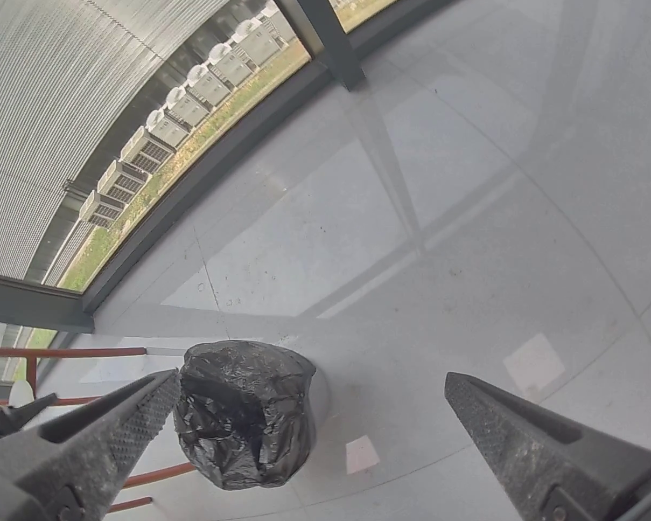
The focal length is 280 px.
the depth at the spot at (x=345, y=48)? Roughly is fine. 23 inches
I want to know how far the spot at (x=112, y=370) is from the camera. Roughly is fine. 35 inches
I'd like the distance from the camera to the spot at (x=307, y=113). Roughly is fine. 29 inches
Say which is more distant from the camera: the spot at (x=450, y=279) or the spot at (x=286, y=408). the spot at (x=450, y=279)
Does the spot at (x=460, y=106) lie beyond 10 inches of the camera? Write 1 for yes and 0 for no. 1
